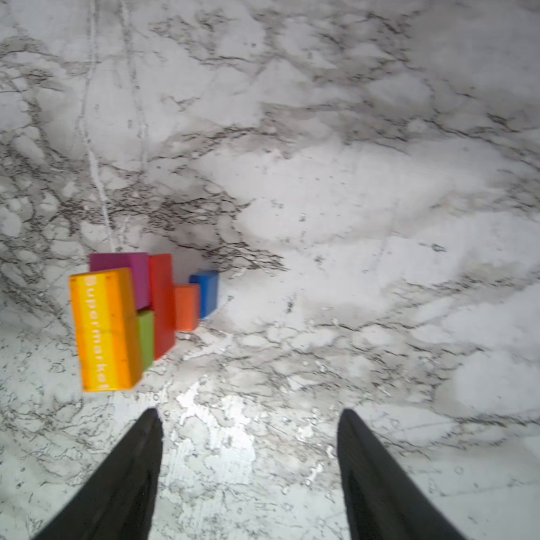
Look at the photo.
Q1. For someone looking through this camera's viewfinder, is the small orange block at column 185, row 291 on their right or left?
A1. Left

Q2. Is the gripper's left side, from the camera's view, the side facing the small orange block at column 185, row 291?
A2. Yes

